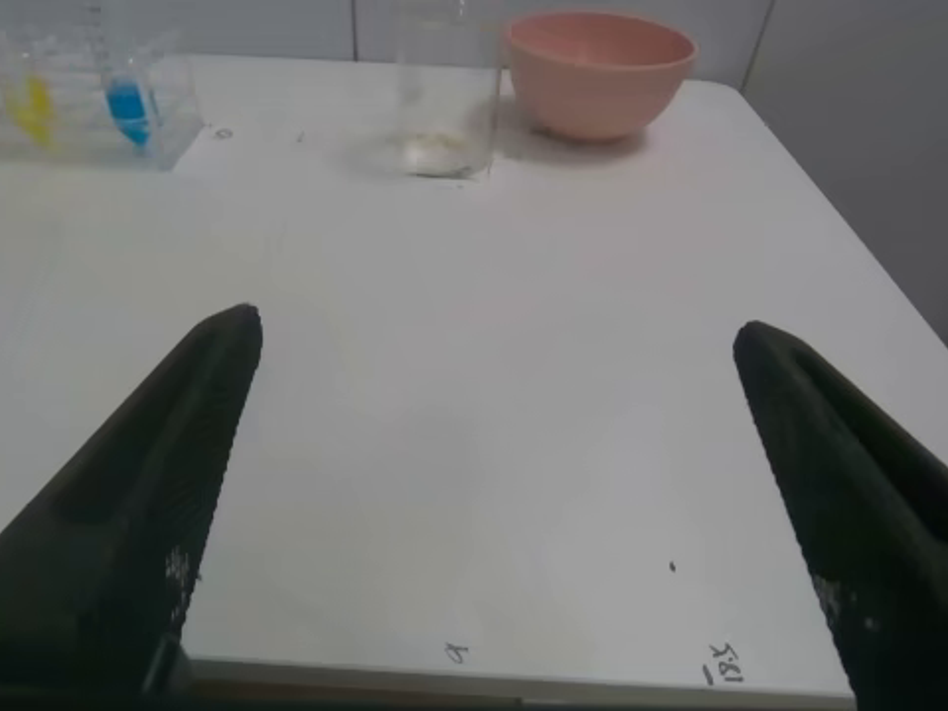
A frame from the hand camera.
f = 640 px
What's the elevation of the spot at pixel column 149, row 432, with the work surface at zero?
Its height is 0.151 m.

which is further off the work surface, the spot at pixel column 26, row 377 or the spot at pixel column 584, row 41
It's the spot at pixel column 584, row 41.

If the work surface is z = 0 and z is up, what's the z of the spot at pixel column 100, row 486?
Its height is 0.153 m.

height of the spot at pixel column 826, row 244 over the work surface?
It's 0.000 m up.

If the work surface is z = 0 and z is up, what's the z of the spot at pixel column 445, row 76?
Its height is 0.068 m.

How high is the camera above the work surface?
The camera is at 0.219 m.

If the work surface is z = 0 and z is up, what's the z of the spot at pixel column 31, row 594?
Its height is 0.156 m.

